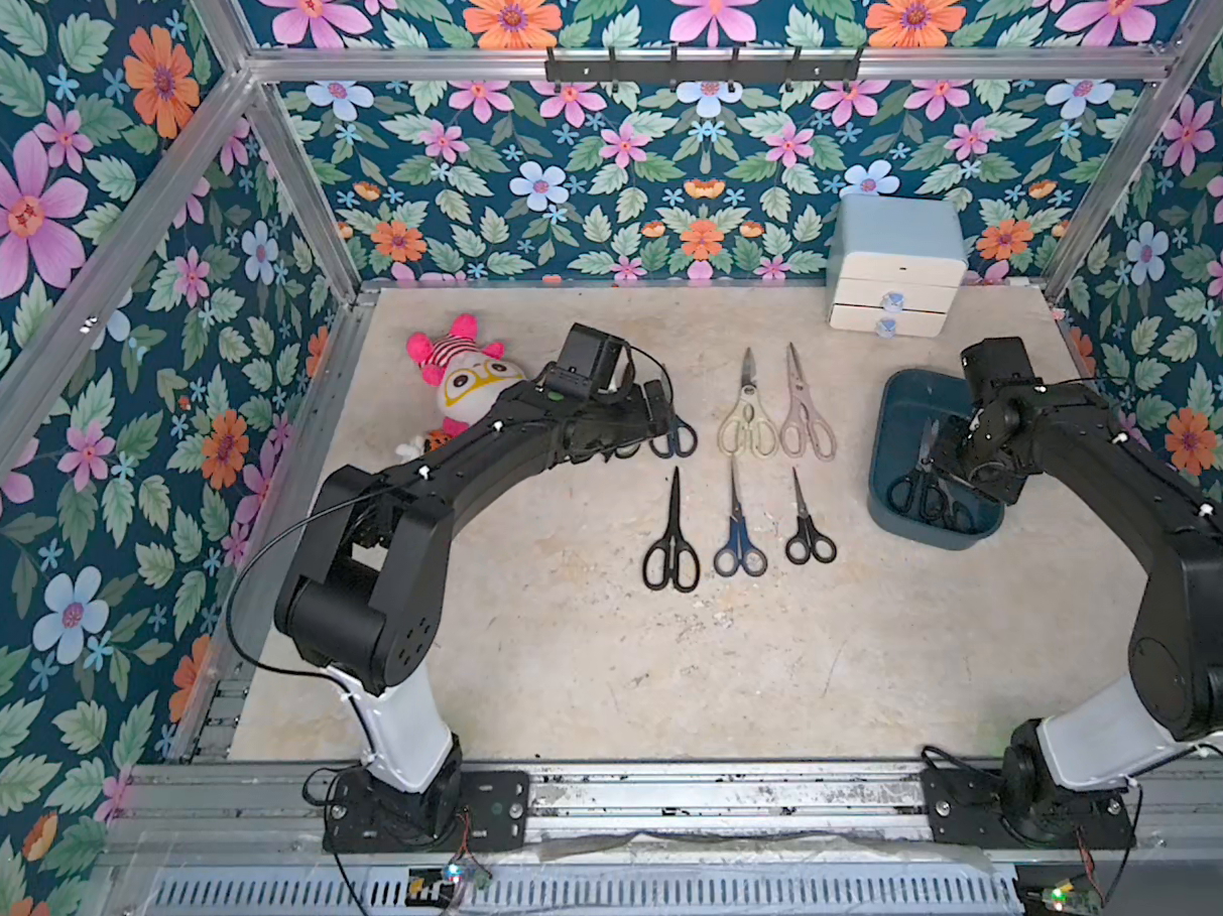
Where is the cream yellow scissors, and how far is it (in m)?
(748, 425), 1.046 m
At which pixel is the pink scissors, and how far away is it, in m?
(805, 429), 1.052 m
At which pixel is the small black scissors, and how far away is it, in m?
(807, 542), 0.937 m
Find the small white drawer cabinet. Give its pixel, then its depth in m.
(893, 263), 1.060 m
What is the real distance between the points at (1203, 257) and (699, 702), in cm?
83.2
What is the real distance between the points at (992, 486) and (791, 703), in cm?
32.9
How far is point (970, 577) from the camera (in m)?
0.915
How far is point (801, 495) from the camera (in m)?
0.985
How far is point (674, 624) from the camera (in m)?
0.881
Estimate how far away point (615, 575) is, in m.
0.916
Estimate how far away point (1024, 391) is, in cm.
67.1
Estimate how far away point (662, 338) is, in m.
1.163
